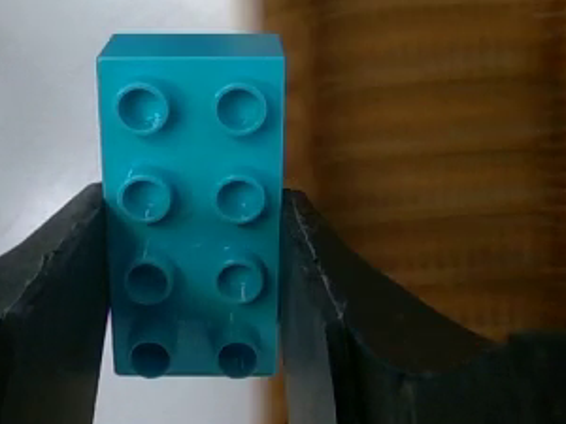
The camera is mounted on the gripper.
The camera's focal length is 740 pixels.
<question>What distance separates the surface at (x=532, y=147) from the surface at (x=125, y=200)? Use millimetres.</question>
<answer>191 millimeters</answer>
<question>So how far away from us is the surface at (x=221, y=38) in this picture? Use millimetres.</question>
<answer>135 millimeters</answer>
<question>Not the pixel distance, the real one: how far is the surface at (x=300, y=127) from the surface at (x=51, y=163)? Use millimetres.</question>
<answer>120 millimeters</answer>
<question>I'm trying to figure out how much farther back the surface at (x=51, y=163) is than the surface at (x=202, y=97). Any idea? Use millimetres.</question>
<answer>174 millimeters</answer>
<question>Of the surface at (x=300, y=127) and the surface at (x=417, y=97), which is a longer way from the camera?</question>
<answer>the surface at (x=417, y=97)</answer>
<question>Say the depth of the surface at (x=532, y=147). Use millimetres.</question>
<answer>276 millimeters</answer>
